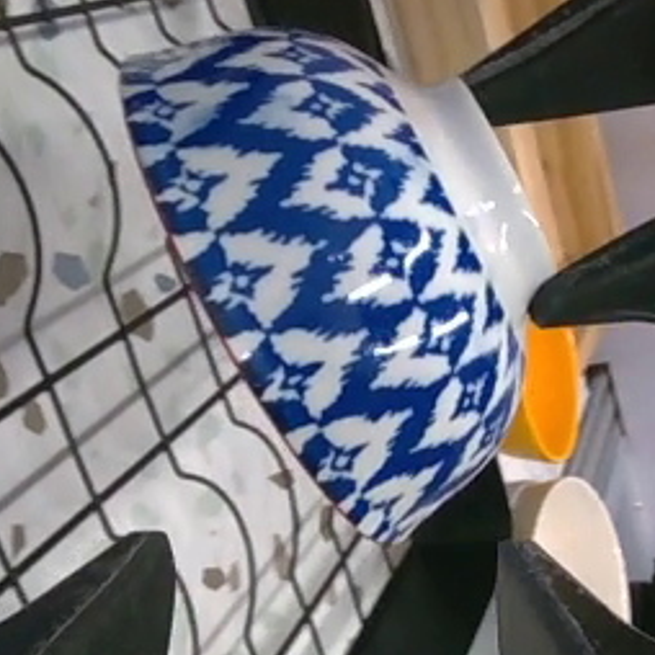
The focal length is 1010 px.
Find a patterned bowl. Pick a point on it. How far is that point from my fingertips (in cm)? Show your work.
Where the fingertips would meet: at (332, 551), depth: about 14.8 cm
Patterned bowl: at (357, 241), depth: about 16.5 cm
Forward = object depth - fingertip depth = 16.5 - 14.8 = 1.7 cm
Right of the fingertips: about 0.3 cm
Down from the fingertips: about -4.8 cm
Total distance = sqrt(forward^2 + right^2 + down^2) = sqrt(1.7^2 + 0.3^2 + (-4.8)^2) = 5.1 cm
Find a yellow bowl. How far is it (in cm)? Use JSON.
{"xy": [553, 400], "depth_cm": 60.1}
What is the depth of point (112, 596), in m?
0.11
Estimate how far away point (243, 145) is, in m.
0.16
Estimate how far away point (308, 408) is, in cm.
16.5
